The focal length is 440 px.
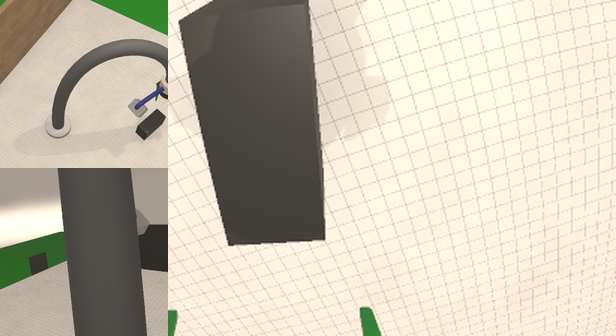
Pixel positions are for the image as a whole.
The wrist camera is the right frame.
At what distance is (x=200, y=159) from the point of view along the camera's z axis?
0.701ft

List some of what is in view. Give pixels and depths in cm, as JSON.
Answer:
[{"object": "block", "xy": [259, 114], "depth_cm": 14.9}]

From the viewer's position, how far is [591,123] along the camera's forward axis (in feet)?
0.778

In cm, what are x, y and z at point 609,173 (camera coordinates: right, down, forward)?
(13.9, -0.1, 25.6)

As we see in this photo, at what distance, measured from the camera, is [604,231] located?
0.280 metres

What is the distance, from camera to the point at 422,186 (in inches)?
9.54

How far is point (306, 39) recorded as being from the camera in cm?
13.9

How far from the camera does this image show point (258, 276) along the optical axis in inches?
10.17

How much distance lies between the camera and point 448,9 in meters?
0.197

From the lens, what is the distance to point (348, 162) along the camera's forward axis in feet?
0.749
